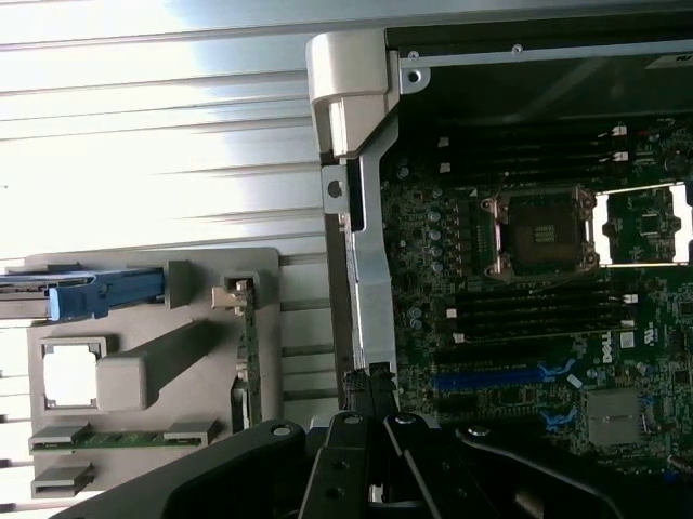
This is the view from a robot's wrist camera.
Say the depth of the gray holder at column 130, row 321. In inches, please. 14.4 in
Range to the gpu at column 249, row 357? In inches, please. 11.6 in
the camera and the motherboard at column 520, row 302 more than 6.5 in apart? yep
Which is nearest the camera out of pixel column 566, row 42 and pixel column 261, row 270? pixel column 566, row 42
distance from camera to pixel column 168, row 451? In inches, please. 14.5 in
